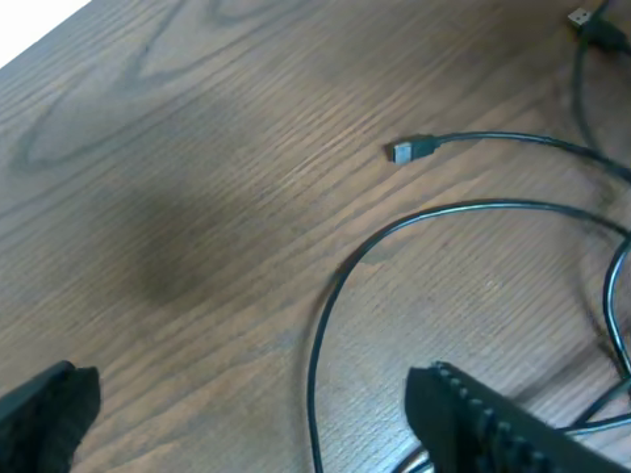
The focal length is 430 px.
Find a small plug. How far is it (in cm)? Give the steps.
Location: (416, 146)
Edge pixels: (388, 156), (437, 140)
Size in the image = √((437 - 388)² + (156 - 140)²) = 52 px
Physical size ≈ 3.6 cm
Distance = focal length · physical size / size in the image = 430 · 3.6 / 52 = 29.8 cm
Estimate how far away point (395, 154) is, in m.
0.30
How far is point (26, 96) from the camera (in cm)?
36.6
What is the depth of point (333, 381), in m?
0.27
